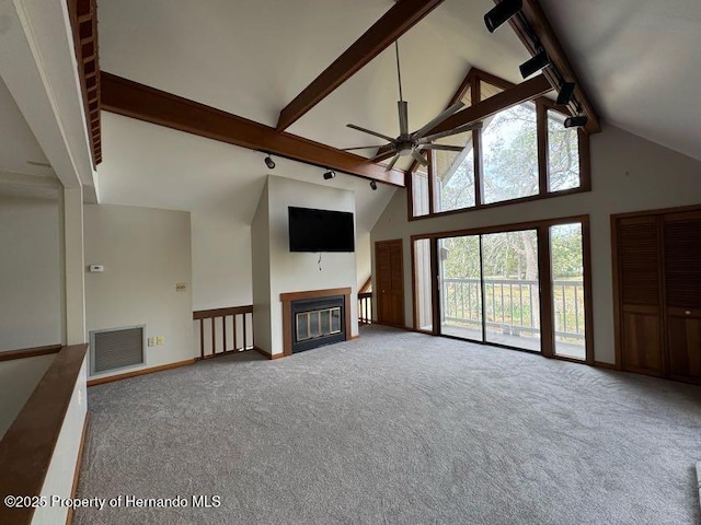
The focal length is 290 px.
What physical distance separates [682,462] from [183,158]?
18.5 feet

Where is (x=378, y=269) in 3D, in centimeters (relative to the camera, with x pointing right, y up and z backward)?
(66, -17, -691)

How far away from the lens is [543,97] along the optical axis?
419 centimetres

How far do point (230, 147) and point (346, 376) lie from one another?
3.46 meters

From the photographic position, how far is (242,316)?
5668 millimetres

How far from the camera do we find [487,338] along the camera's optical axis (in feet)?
17.1

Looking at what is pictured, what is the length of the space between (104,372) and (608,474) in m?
5.34

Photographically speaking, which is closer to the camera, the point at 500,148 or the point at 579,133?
the point at 579,133

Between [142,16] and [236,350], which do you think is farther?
[236,350]

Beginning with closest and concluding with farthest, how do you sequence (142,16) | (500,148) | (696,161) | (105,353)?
(142,16), (696,161), (105,353), (500,148)

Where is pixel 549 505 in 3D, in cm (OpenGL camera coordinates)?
(119, -146, -176)

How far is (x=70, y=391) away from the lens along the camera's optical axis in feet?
6.13

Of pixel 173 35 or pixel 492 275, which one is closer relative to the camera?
pixel 173 35

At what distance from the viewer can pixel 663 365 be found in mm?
3467

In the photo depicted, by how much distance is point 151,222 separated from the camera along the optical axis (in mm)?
4273

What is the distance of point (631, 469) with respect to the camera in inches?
80.4

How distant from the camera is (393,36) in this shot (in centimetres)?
243

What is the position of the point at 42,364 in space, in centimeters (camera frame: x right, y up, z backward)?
(-279, -93, -266)

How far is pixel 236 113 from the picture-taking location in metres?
3.66

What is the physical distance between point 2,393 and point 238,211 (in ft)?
11.0

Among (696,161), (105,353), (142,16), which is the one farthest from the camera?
(105,353)

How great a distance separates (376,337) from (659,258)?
4182mm

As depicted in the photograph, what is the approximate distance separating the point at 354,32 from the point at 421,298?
4676 mm
